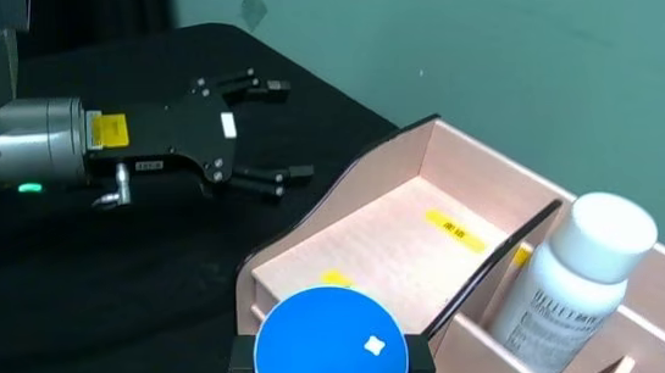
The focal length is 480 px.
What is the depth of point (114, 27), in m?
0.889
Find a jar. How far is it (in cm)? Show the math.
Position in the image: (332, 362)
Endpoints: (254, 369), (408, 369)
Span in the image = 408 - 254 = 154 px
Actual span ≈ 4.7 cm
Distance = focal length * actual span / span in the image = 480 * 4.7 / 154 = 14.6 cm
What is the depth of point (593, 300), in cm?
21.6
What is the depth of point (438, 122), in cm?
36.6
